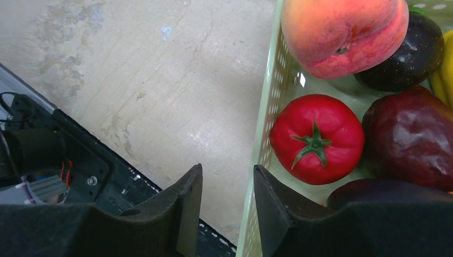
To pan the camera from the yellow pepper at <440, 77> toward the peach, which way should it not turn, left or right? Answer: right
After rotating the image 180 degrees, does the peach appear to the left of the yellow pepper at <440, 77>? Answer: no
